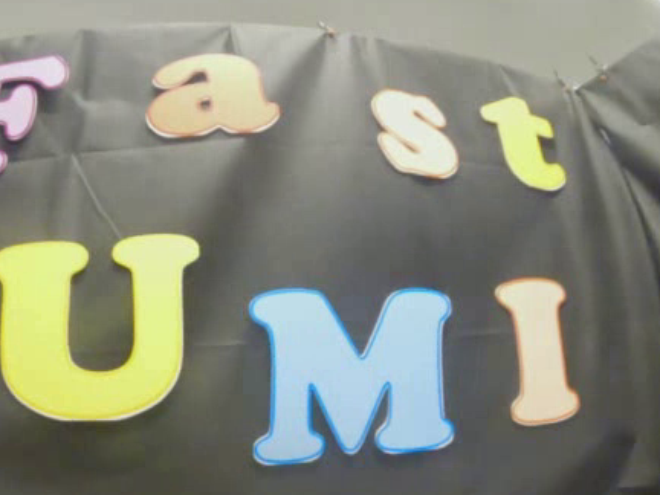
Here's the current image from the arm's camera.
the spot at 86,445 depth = 64.9 centimetres.
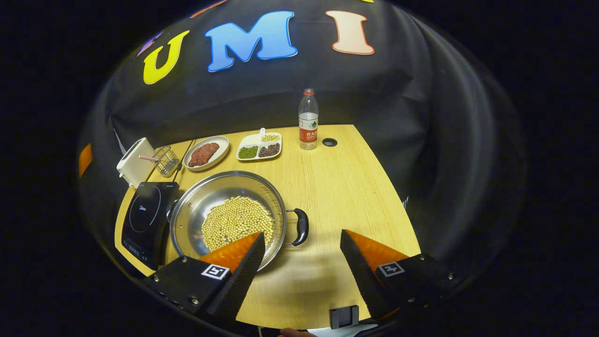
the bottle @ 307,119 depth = 42.7 centimetres.
